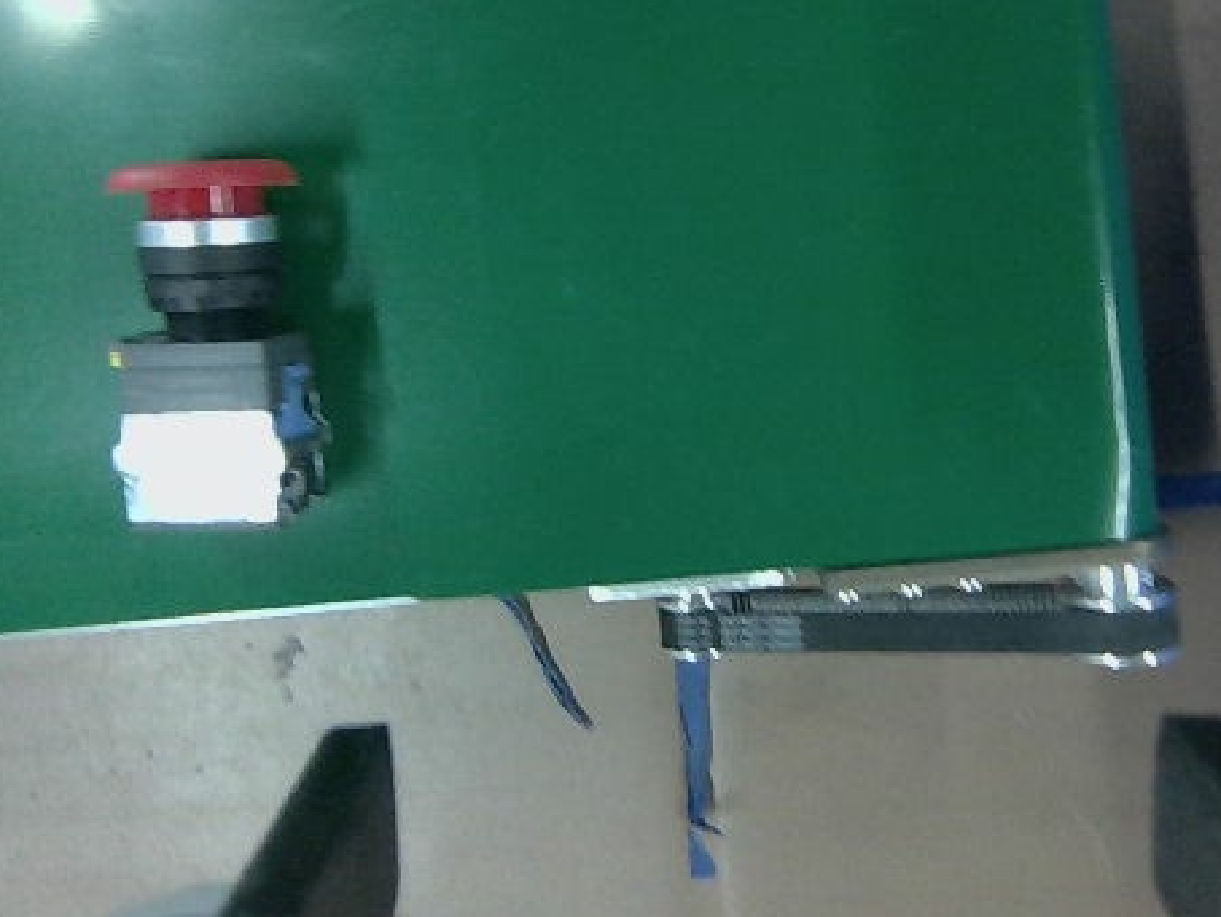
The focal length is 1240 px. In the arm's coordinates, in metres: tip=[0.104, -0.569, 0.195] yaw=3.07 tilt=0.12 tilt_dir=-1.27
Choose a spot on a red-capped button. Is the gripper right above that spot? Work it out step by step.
Red-capped button: at (200, 189)
Spot straight below the gripper: (755, 565)
Error right in the image ≈ -0.123 m
Error up in the image ≈ 0.087 m
Image right, in the arm's axes = (cos(yaw), sin(yaw)) = (cos(3.07), sin(3.07)) = (-0.997, 0.072)
Image up, in the arm's axes = (-sin(yaw), cos(yaw)) = (-0.072, -0.997)
Move = error right × image right + error up × image up = -0.123 × (-0.997, 0.072) + 0.087 × (-0.072, -0.997) = (0.116, -0.096) m
Goal = tip + move = (0.104, -0.569) + (0.116, -0.096) = (0.220, -0.665) m
Distance to move = √(0.116² + (-0.096)²) = 0.151 m
Lined up (within 0.02 m)? 0.151 ≥ 0.02, so no
